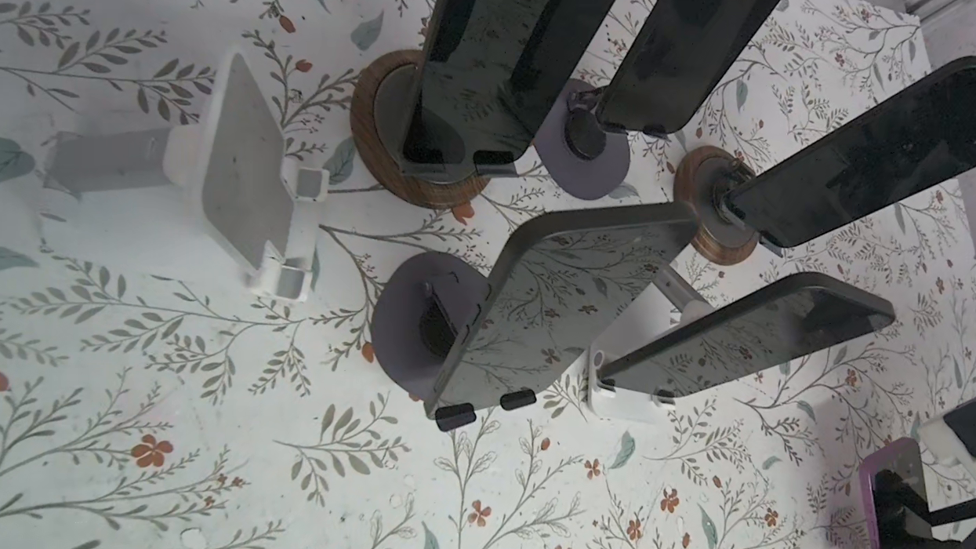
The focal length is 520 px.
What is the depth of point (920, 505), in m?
0.434
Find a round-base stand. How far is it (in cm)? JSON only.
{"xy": [726, 240], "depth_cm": 42.2}
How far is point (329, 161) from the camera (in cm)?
29.7
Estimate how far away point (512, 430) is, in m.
0.322
